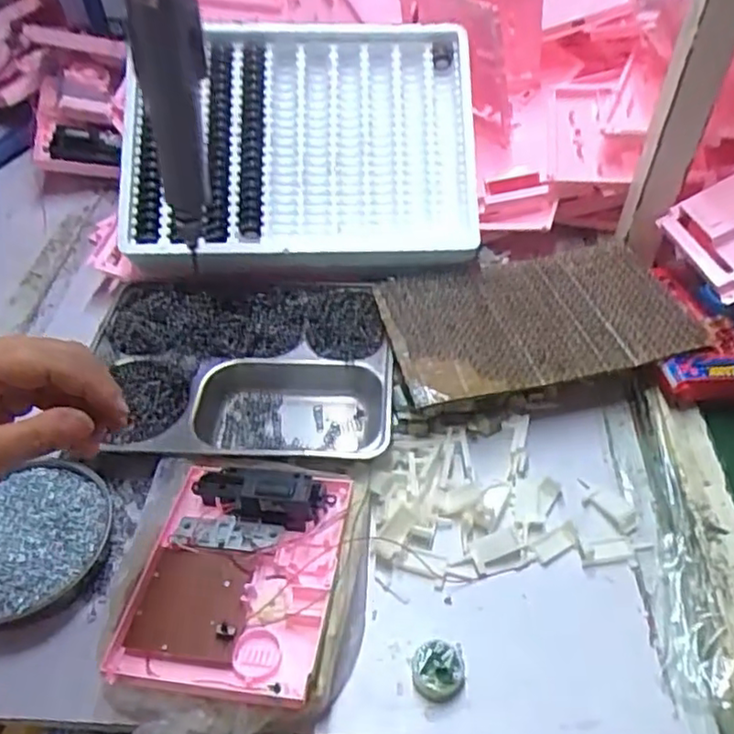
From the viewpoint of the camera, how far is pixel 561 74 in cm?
79.0

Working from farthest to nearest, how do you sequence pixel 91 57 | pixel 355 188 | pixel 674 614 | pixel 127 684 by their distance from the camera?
pixel 91 57, pixel 355 188, pixel 674 614, pixel 127 684

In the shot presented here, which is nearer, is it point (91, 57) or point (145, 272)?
point (145, 272)

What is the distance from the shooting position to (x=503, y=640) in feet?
1.52

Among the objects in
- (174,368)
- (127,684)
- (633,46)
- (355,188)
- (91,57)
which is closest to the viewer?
(127,684)

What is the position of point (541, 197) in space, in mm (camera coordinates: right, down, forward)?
(187, -182, 703)

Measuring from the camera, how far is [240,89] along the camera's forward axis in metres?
0.66

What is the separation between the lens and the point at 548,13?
84.3cm

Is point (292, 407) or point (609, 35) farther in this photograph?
point (609, 35)

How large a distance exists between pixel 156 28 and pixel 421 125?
33.3 cm

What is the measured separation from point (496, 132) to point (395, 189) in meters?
0.18

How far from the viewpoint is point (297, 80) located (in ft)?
2.20

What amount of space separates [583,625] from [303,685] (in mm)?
210

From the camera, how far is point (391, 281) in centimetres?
64.9

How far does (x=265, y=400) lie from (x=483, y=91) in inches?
17.05

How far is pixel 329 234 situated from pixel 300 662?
40.8 cm

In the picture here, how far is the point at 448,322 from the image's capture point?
61.0cm

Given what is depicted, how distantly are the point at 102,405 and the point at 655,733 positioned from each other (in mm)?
392

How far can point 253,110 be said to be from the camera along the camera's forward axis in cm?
65.6

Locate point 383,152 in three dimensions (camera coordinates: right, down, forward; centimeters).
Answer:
(1.6, -21.9, 66.9)

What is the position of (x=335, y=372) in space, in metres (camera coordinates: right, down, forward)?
(-0.029, 0.005, 0.602)

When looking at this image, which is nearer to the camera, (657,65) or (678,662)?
(678,662)

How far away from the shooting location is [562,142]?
709 mm
